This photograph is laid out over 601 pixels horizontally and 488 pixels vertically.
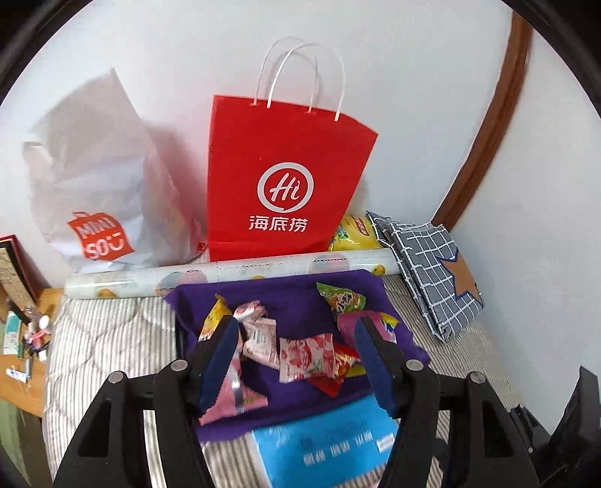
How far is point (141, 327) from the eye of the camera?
267 millimetres

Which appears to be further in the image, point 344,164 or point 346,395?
point 344,164

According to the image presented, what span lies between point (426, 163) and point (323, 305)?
0.452 meters

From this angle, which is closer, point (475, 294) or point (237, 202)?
point (237, 202)

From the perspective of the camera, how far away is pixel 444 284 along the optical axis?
0.457m

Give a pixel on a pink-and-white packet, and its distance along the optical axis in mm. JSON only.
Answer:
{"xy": [306, 354], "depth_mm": 274}

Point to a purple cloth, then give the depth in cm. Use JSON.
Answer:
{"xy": [286, 297], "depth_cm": 36.2}

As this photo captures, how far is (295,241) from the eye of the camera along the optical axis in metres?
0.399

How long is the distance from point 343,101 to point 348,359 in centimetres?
41.6

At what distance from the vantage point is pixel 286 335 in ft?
1.046

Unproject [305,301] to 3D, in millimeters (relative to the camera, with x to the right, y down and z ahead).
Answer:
(15, 65, 368)

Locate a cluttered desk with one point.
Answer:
[22, 338]

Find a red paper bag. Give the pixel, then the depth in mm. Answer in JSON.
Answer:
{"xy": [281, 180], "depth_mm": 312}

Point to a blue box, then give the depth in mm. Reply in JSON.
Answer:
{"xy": [322, 447], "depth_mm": 168}

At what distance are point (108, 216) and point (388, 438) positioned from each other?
41.8cm

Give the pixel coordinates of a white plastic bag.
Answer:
[101,180]

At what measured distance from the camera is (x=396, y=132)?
40.4 centimetres

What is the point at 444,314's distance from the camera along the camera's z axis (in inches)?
15.06

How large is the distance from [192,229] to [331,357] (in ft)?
0.984

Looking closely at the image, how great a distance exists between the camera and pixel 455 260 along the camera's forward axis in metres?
0.515

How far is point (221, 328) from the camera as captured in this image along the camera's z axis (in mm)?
103

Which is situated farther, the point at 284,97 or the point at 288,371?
the point at 284,97

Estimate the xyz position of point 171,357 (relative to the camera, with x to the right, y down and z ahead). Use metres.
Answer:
(-0.164, 0.126, 0.253)
